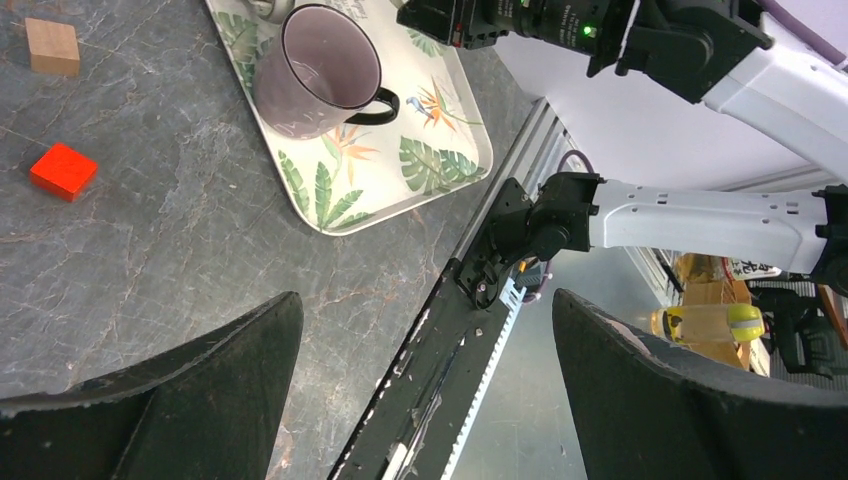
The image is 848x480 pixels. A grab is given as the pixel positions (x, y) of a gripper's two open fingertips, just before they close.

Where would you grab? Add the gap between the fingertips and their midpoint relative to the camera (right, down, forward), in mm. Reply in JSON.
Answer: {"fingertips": [[22, 155], [103, 197]], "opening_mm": 48, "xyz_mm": [-247, -43, 288]}

